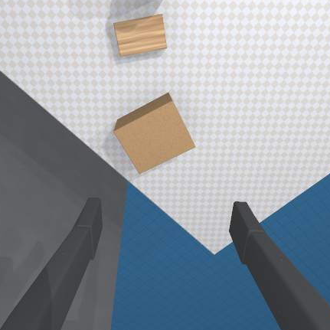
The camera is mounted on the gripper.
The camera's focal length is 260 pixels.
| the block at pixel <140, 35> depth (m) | 0.30 |
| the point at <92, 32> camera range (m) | 0.31 |
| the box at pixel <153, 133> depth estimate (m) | 0.32 |
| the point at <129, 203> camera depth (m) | 1.31 |
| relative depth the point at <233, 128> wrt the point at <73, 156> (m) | -0.54 |
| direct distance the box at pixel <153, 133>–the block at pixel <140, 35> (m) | 0.12 |
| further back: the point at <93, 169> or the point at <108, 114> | point at <93, 169> |
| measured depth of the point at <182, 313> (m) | 1.70 |
